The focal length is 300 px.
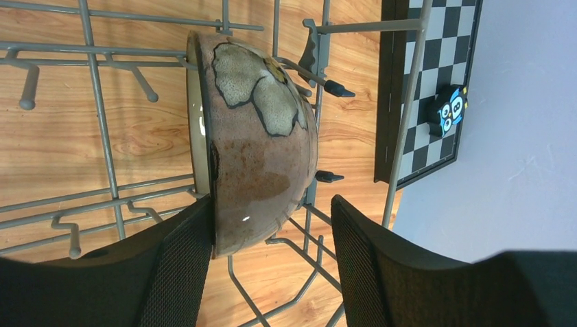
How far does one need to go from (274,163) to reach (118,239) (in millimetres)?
198

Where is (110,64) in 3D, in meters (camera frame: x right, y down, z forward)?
(-0.131, -0.072, 0.213)

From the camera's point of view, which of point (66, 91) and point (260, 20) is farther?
point (260, 20)

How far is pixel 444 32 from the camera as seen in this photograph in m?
0.37

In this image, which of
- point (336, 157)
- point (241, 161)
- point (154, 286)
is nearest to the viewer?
point (154, 286)

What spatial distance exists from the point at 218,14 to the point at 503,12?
1.417 feet

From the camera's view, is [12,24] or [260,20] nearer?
[12,24]

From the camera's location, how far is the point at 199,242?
4.58 inches

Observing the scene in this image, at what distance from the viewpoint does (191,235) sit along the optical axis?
4.16 inches

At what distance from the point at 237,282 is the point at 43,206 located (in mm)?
203

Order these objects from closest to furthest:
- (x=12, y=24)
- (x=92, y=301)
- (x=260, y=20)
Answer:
(x=92, y=301), (x=12, y=24), (x=260, y=20)

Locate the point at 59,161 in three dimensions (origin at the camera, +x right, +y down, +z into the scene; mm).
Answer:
(-169, -2, 215)

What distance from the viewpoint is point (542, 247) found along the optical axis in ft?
1.32

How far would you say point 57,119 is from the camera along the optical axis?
8.15 inches

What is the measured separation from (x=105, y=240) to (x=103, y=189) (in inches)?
1.85

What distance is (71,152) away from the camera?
0.22 m

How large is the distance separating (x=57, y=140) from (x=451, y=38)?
17.44 inches

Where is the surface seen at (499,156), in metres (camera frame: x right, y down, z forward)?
(0.317, -0.010, 0.441)

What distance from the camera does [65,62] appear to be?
0.20 m

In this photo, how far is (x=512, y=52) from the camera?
0.43m

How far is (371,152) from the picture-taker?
419mm

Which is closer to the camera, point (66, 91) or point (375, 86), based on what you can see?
point (66, 91)

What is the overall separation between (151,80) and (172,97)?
21 mm
